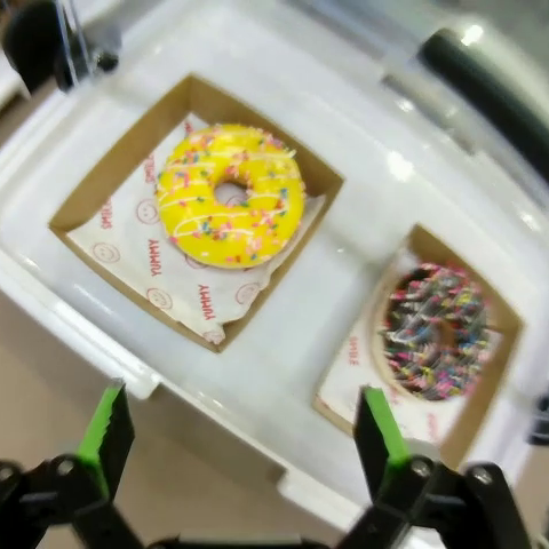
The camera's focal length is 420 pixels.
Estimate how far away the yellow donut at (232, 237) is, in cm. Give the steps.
Physical size ≈ 9.1 cm
Edge pixels: (157, 196), (303, 196)
Size in the image = 303 - 157 = 146 px
Distance from the camera = focal length · physical size / size in the image = 420 · 9.1 / 146 = 26.2 cm
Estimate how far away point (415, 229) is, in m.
0.261
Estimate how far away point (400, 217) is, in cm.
29.4
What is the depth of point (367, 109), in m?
0.304
